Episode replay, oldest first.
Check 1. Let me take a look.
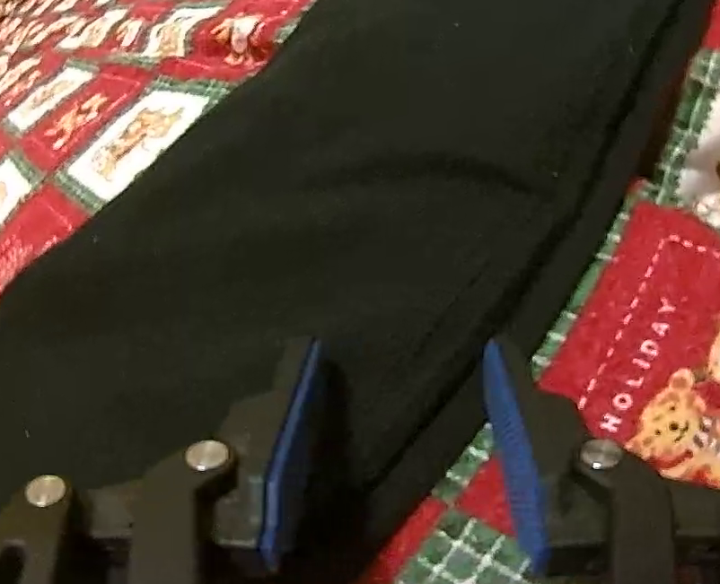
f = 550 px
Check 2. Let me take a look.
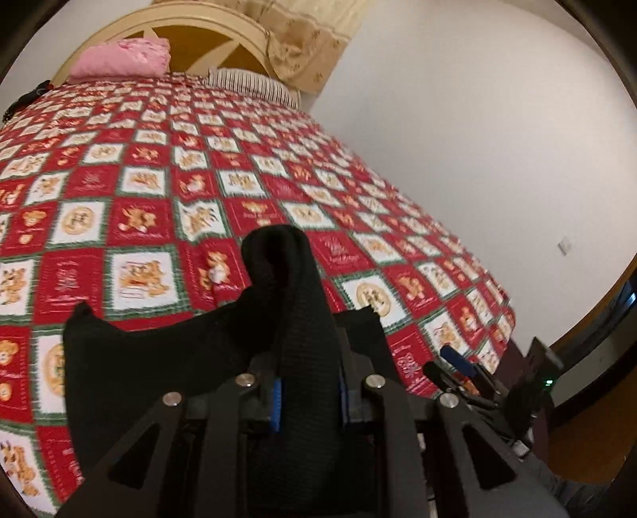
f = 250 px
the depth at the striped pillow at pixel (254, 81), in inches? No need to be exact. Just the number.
42
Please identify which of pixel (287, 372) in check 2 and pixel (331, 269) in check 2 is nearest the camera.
pixel (287, 372) in check 2
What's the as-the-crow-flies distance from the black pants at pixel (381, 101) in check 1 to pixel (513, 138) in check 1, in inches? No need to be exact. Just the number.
2
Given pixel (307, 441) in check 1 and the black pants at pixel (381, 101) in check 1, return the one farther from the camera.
black pants at pixel (381, 101) in check 1
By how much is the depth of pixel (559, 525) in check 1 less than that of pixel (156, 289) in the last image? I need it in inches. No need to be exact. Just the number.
6
